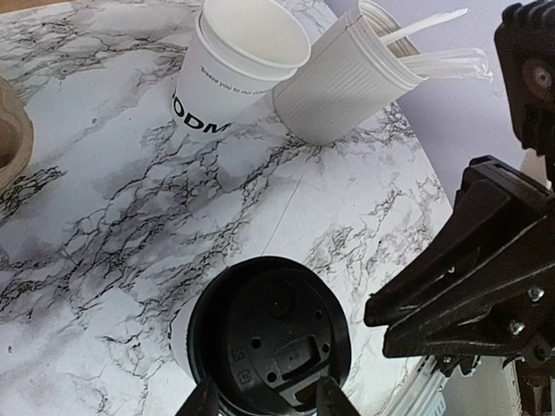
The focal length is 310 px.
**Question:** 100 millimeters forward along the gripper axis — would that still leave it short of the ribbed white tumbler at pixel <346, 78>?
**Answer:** yes

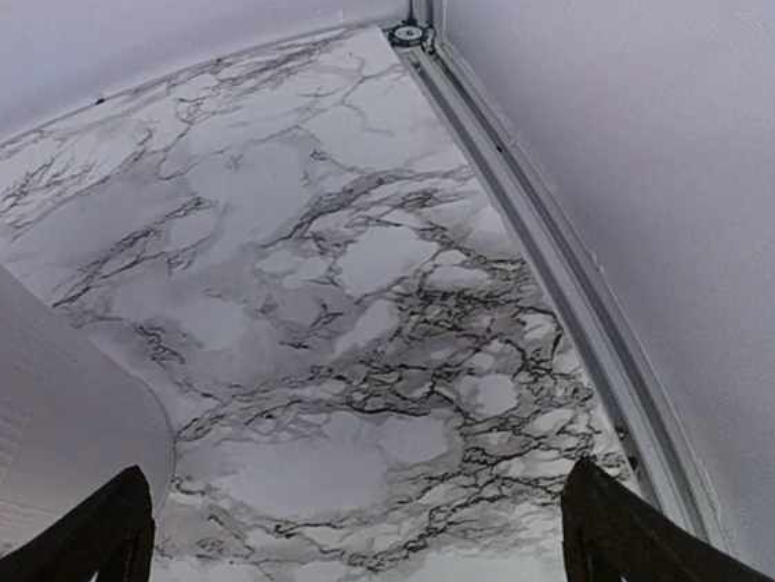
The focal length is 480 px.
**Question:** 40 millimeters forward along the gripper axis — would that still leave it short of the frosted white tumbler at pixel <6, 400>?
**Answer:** no

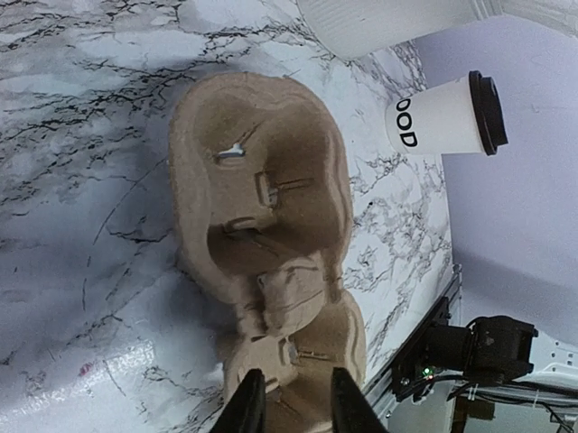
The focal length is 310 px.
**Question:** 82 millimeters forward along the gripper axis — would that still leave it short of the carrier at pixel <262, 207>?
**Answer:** yes

